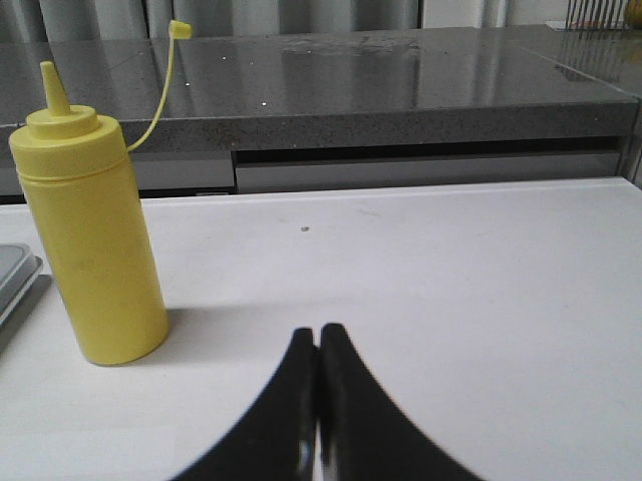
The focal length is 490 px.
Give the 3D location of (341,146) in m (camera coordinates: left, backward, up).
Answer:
(-0.027, -0.556, 0.092)

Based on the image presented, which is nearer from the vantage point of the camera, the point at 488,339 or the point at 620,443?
the point at 620,443

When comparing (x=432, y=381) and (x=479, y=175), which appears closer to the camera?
(x=432, y=381)

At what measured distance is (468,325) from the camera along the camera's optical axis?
1.221 feet

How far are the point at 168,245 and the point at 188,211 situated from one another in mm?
71

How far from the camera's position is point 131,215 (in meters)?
0.314

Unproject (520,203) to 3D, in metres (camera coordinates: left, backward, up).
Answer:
(-0.220, -0.540, 0.027)

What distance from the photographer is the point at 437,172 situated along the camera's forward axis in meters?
0.592

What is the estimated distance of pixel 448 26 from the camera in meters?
1.079

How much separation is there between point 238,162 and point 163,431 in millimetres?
360

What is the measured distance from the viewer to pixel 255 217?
53.8 centimetres

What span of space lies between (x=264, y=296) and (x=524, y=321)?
0.204 meters

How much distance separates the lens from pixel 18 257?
1.354 ft

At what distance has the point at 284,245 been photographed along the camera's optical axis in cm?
48.5

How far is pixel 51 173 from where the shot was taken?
0.276 metres

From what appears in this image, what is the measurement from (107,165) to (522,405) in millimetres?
287

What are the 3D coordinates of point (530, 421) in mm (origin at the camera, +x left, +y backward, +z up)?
(-126, -295, -114)

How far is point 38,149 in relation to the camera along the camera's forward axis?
27.1cm

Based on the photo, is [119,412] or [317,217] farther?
[317,217]

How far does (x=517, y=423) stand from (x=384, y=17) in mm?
985

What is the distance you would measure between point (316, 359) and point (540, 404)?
0.264 meters

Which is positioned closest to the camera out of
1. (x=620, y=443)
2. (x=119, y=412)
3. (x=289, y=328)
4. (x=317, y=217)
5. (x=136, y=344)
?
(x=620, y=443)

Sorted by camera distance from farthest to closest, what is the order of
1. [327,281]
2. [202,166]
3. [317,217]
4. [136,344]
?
[202,166] > [317,217] > [327,281] > [136,344]
